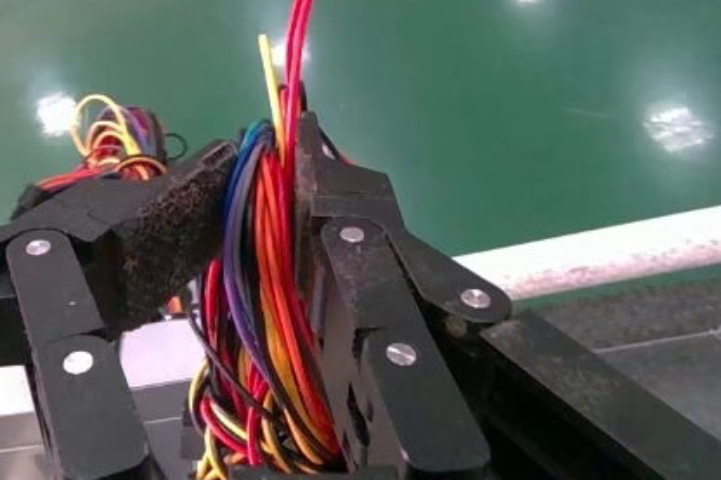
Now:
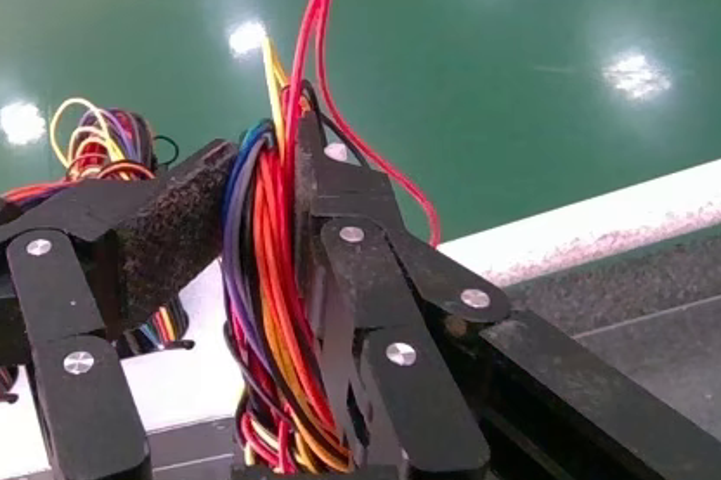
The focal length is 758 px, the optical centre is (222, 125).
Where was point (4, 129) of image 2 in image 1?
[41, 117]
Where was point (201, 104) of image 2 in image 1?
[234, 113]
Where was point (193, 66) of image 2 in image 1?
[229, 75]
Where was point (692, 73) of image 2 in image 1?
out of view
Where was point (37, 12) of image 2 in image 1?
[84, 8]
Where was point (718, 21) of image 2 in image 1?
out of view
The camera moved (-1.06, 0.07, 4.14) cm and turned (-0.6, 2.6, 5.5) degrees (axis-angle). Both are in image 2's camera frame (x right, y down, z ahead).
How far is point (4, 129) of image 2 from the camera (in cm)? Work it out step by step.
Same point in image 1: (41, 117)
Lens distortion: small
With the camera's turn undone = (41, 117) rotated by (0.6, -2.6, -5.5) degrees = (4, 128)
Parallax in y = 128 - 129 = -1 px, too small to triangulate
Depth ≈ 231.3 cm
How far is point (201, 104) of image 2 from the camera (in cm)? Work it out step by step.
Same point in image 1: (234, 113)
Lens distortion: small
With the camera's turn undone = (234, 113) rotated by (0.6, -2.6, -5.5) degrees = (198, 106)
Parallax in x = 198 - 201 = -3 px, too small to triangulate
Depth ≈ 212.9 cm
